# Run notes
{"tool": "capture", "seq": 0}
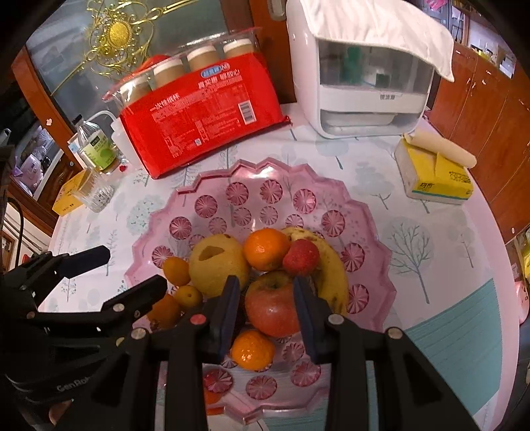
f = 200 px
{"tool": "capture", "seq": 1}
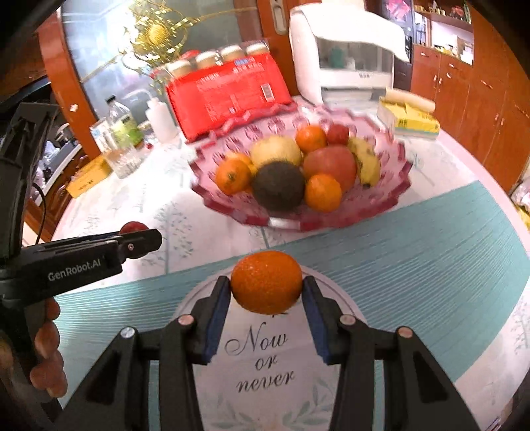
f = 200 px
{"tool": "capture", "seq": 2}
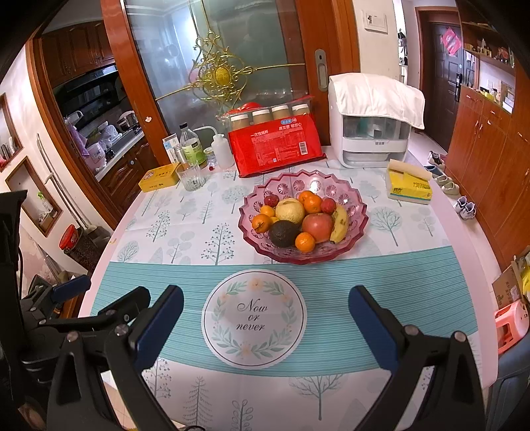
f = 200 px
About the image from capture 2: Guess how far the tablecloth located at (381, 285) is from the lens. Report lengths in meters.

0.344 meters.

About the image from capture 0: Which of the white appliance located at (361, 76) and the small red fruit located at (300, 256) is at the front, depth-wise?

The small red fruit.

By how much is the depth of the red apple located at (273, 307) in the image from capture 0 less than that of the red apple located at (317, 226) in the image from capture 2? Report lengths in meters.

0.236 meters.

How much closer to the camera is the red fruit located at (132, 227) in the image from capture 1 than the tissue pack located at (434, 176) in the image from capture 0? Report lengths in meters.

0.064 meters.

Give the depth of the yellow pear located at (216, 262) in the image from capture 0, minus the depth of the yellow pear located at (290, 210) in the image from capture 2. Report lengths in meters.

-0.244 meters.

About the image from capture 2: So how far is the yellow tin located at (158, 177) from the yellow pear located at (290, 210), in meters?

0.570 meters.

